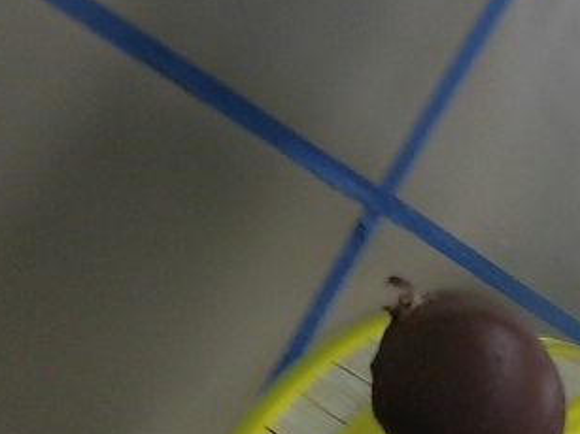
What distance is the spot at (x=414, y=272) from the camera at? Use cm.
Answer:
39.1 centimeters
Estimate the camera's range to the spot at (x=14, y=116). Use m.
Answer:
0.299 meters
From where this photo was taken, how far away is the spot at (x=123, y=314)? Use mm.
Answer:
330 millimeters
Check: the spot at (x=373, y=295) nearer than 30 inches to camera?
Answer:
Yes
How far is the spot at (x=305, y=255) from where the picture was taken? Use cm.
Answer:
36.2 centimeters
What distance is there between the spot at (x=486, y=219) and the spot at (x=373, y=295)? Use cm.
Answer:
6.9 centimeters
